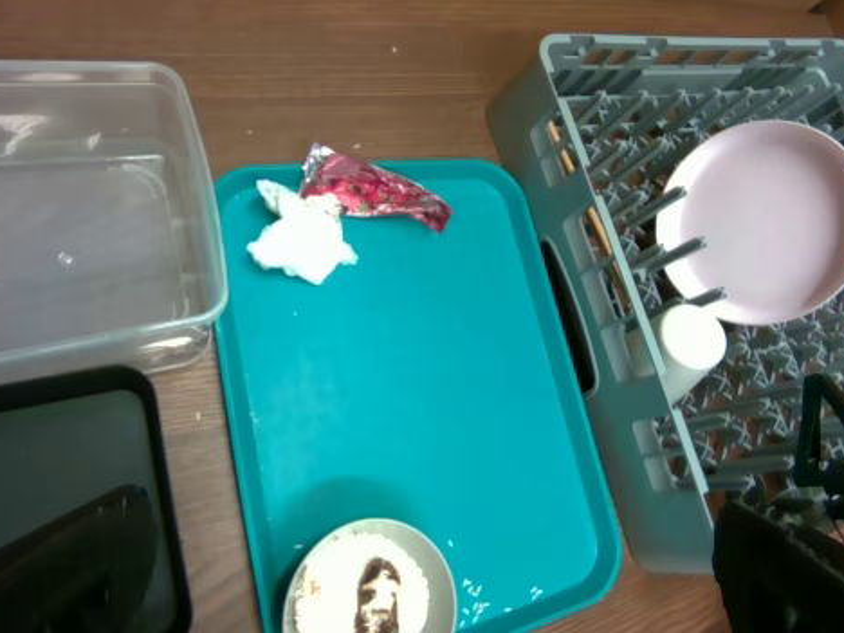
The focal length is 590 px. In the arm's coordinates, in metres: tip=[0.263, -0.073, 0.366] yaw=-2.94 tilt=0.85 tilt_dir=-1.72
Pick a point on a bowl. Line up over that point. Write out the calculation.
Bowl: pixel (394, 531)
Spot straight below the gripper: (247, 510)
Offset right in the image ≈ 0.104 m
Offset up in the image ≈ -0.014 m
Image right, in the arm's axes = (cos(yaw), sin(yaw)) = (cos(-2.94), sin(-2.94)) = (-0.980, -0.200)
Image up, in the arm's axes = (-sin(yaw), cos(yaw)) = (0.200, -0.980)
Move = offset right × image right + offset up × image up = 0.104 × (-0.980, -0.200) + (-0.014) × (0.200, -0.980) = (-0.105, -0.007) m
Target = tip + move = (0.263, -0.073) + (-0.105, -0.007) = (0.158, -0.080) m
Length of the move = √((-0.105)² + (-0.007)²) = 0.105 m
Lined up to begin with (within 0.02 m)? 0.105 ≥ 0.02, so no
